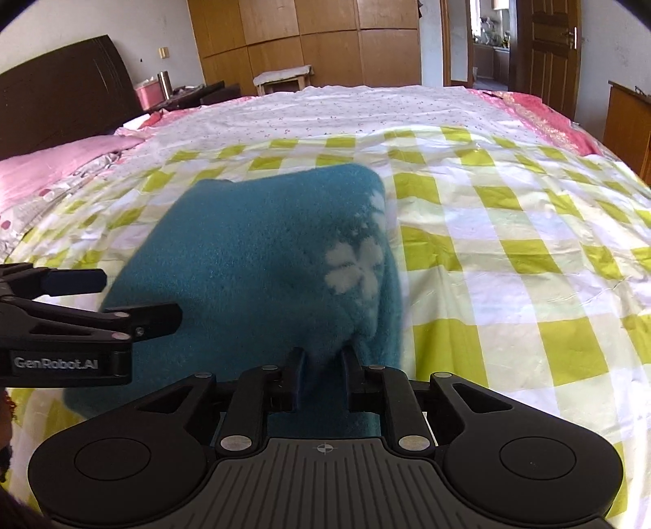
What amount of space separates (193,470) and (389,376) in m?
0.064

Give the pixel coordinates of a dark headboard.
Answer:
[61,90]

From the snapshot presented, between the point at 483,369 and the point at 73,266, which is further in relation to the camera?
the point at 73,266

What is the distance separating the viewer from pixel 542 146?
446 millimetres

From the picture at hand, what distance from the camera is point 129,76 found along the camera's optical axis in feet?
3.441

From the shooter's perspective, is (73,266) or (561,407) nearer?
(561,407)

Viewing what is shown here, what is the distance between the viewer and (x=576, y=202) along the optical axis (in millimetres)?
301

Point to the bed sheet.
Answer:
(509, 252)

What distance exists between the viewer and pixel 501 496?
1.47 inches

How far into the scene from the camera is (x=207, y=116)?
938 mm

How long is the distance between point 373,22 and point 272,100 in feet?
4.141

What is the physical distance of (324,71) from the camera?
1.737m

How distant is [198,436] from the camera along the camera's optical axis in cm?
6.4

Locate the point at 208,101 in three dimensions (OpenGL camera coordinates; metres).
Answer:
(-0.602, 0.918, -1.266)

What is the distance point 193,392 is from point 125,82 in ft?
5.658

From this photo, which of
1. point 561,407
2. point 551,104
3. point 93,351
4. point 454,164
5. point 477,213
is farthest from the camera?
point 551,104

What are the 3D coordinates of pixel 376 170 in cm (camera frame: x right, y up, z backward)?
(6.3, 14.2, -36.7)

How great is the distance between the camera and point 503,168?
14.13 inches

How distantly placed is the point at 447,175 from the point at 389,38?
189.0 centimetres
